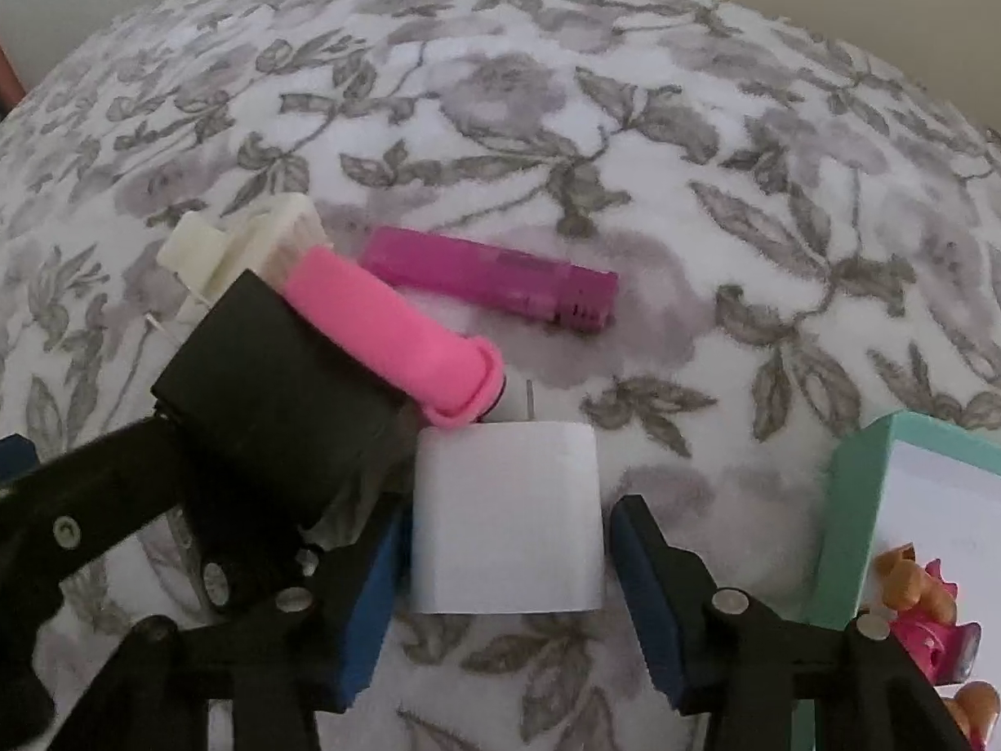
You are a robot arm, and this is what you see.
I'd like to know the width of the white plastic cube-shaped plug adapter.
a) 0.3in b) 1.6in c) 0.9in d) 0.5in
b) 1.6in
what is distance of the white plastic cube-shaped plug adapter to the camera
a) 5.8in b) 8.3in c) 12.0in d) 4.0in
d) 4.0in
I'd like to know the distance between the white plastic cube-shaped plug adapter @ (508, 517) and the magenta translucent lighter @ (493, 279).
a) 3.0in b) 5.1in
a) 3.0in
